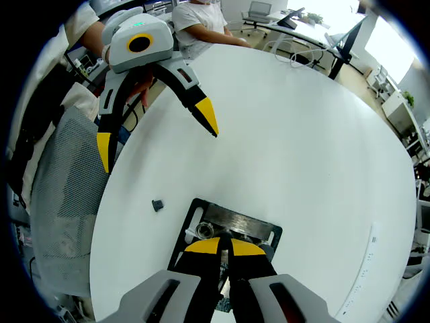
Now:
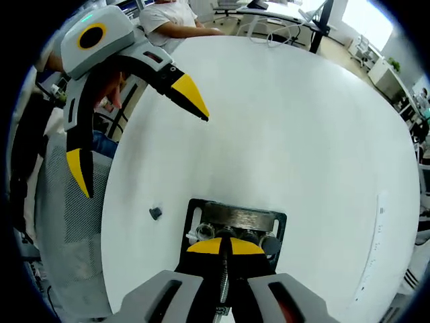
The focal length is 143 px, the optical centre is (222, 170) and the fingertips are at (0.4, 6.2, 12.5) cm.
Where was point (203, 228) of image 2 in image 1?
[202, 226]
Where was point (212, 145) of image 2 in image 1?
[220, 152]
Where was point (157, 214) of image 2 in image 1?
[159, 206]
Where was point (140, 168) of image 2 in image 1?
[147, 160]
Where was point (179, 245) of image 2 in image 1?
[175, 238]
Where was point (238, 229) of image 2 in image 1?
[236, 233]
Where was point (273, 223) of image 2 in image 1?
[269, 234]
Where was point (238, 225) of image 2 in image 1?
[237, 229]
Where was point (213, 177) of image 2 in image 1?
[217, 181]
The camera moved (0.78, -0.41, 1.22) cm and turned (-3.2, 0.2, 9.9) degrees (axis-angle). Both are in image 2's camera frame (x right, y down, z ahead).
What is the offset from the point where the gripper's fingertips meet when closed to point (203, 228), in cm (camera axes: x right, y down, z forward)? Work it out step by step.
Same point in image 1: (202, 226)
Lens distortion: small
Corrected for the turn = (202, 226) rotated by (3.2, -0.2, -9.9) degrees = (211, 220)
Shift in x = 211 − 203 = 8 px, too small to triangulate
Depth by eye ≈ 13.7 cm
Right of the camera ≈ -2.0 cm
Down from the camera ≈ 5.9 cm
From the fingertips = (right, down, depth) − fingertips = (-2.0, 5.9, 13.7) − (0.4, 6.2, 12.5) = (-2.4, -0.3, 1.2) cm
Would closing now pinch that exact spot? maybe
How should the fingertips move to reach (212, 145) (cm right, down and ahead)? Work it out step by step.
Same point in image 1: (220, 152)
Lens distortion: small
Corrected for the turn = (220, 152) rotated by (3.2, -0.2, -9.9) degrees = (216, 145)
Shift in x = 216 − 212 = 4 px, too small to triangulate
Depth by eye ≈ 21.6 cm
Right of the camera ≈ -1.5 cm
Down from the camera ≈ -4.0 cm
From the fingertips = (right, down, depth) − fingertips = (-1.5, -4.0, 21.6) − (0.4, 6.2, 12.5) = (-1.9, -10.2, 9.1) cm
Would closing now pinch that exact spot? no
